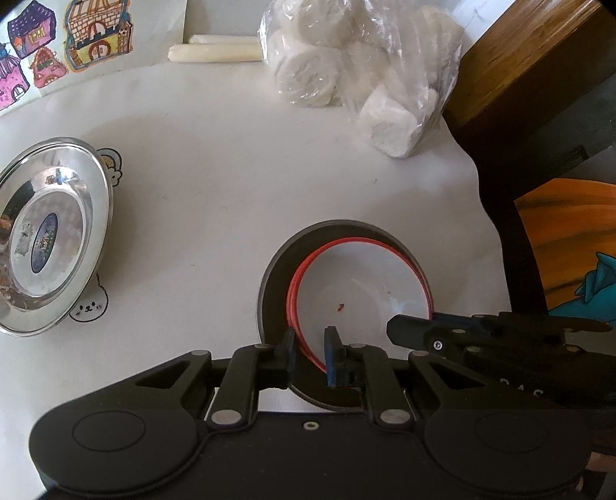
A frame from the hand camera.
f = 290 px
[request] Along the camera's optical axis, how much farther is point [167, 315] than point [451, 344] in cm? Format: JSON
[reply] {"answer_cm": 5.2}
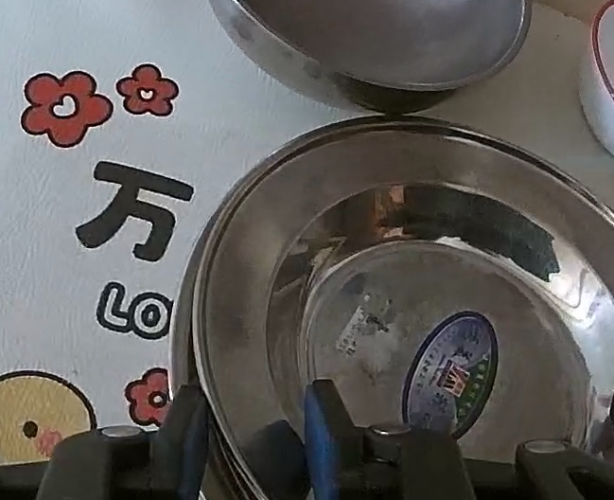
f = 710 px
[request] Along the camera's optical axis, how much farther is point [123, 104] than point [4, 405] in cm? Format: JSON
[reply] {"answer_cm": 4.6}
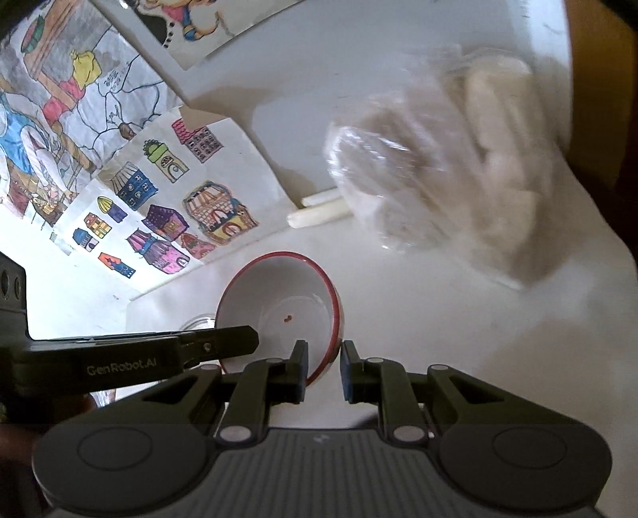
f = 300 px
[request] Along the camera's optical axis, how much farther is point [422, 354] than point [262, 387] in cm? Format: JSON
[reply] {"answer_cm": 15.5}
